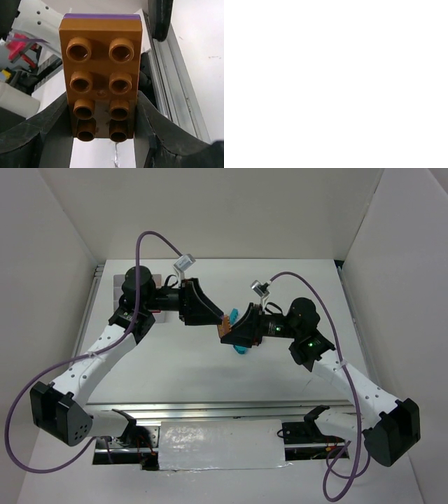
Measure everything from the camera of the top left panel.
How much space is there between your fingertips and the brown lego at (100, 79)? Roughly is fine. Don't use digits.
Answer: four centimetres
